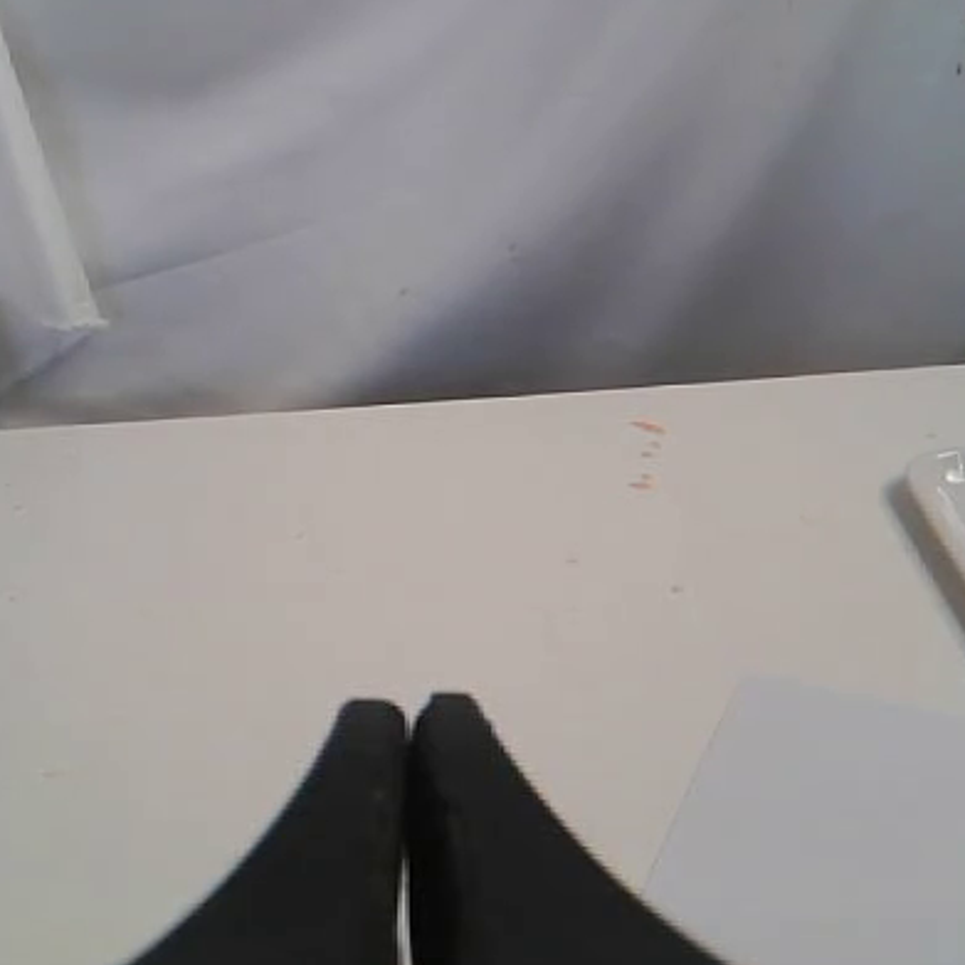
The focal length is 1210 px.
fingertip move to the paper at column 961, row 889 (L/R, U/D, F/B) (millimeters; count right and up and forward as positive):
161, -157, 194
